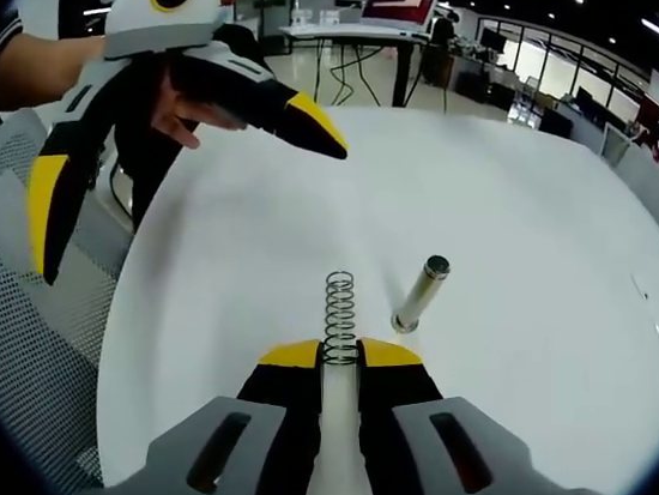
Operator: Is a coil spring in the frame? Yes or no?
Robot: Yes
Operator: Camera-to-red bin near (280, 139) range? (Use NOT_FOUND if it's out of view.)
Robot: NOT_FOUND
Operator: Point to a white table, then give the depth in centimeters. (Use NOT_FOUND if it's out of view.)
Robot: (513, 187), 25.7 centimetres
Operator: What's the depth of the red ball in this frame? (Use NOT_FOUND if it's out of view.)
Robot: NOT_FOUND
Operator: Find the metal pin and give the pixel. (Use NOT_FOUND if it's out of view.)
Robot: (419, 293)
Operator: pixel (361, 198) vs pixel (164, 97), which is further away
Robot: Pixel (361, 198)
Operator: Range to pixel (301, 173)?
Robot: 24.9 centimetres
